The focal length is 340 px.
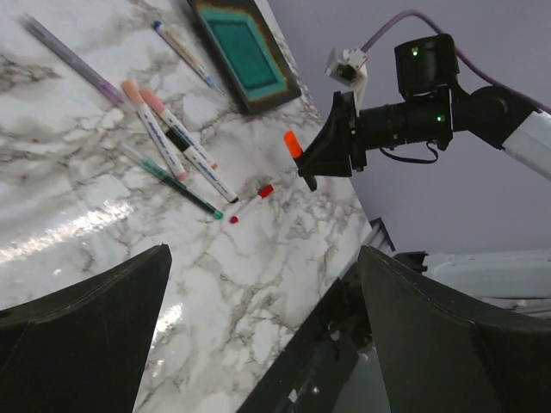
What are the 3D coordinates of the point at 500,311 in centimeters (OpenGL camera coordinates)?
(5.2, -2.3, -7.7)

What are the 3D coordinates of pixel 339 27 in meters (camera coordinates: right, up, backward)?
(0.138, 0.410, -0.748)

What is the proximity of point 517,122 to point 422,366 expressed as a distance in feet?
1.317

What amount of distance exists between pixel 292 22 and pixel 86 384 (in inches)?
34.05

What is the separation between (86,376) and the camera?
86 mm

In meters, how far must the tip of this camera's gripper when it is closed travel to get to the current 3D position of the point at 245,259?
0.290

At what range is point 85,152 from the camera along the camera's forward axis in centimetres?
31.1

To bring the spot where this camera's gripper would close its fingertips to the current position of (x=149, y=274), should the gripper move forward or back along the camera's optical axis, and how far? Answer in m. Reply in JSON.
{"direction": "back", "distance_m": 0.022}

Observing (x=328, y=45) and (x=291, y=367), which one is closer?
(x=291, y=367)

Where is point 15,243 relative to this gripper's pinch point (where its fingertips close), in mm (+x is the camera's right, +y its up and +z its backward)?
(-188, -5, -98)

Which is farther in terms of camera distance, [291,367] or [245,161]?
[245,161]

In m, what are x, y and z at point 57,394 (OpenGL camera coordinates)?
(-0.050, -0.042, -0.076)

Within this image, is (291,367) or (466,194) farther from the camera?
(466,194)

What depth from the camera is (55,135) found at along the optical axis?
295mm

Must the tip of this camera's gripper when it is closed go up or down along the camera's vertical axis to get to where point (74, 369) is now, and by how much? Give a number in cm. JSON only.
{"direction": "down", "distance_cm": 2.0}

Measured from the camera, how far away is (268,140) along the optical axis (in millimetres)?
567

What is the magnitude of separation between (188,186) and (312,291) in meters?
0.258

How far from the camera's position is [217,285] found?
1.258 feet

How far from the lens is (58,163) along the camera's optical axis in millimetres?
289

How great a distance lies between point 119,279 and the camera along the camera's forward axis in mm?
104

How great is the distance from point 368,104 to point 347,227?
0.961 feet

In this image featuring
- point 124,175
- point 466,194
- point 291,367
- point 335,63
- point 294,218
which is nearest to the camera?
point 124,175

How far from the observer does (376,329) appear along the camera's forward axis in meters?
0.123

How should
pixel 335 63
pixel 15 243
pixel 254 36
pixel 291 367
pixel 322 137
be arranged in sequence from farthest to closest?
1. pixel 254 36
2. pixel 322 137
3. pixel 291 367
4. pixel 335 63
5. pixel 15 243

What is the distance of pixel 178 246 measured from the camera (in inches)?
14.18

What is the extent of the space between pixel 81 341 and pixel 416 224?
2.672 feet
